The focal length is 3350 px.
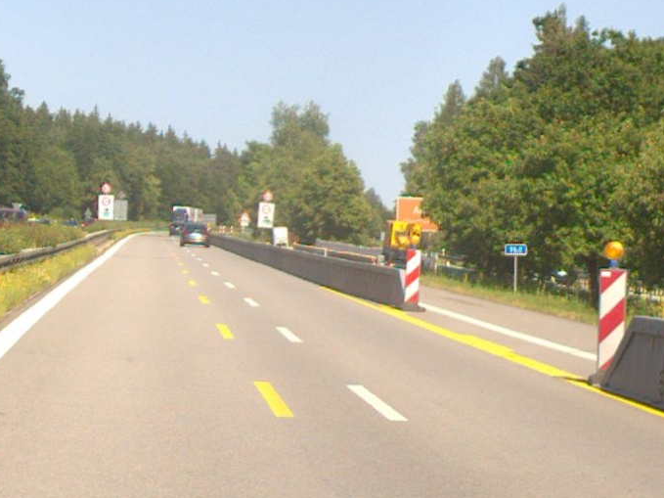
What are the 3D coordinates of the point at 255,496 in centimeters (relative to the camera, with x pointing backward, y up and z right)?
(-1924, -141, -44)

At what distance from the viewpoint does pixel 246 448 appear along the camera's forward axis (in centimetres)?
2319

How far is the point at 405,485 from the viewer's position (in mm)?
20384

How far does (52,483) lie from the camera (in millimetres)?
19770

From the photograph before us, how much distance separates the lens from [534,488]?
20.1 m

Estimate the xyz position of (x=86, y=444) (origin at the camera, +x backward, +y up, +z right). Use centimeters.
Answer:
(-2324, -135, -170)

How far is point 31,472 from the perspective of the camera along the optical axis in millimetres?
20639

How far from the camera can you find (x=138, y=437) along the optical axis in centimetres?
2424

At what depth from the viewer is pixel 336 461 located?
22224mm

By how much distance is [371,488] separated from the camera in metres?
19.8

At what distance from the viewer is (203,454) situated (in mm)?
22545

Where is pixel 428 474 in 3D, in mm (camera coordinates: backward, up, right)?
(-21303, -1421, 614)
